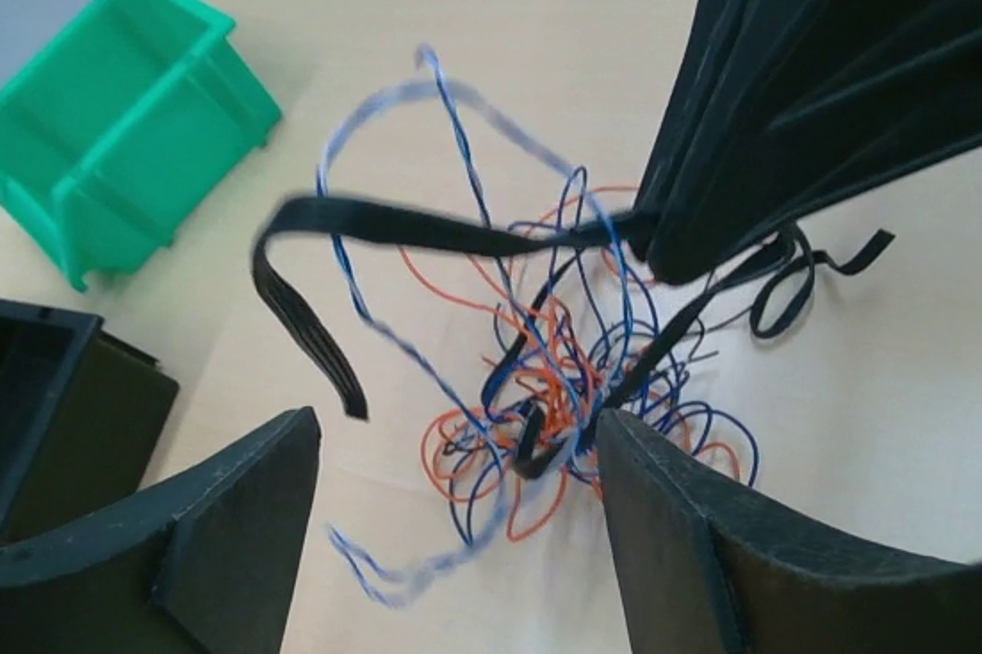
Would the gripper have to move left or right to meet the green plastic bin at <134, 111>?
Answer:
left
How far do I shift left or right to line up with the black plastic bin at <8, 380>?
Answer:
293 mm left
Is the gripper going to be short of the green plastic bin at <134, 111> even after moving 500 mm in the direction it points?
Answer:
no
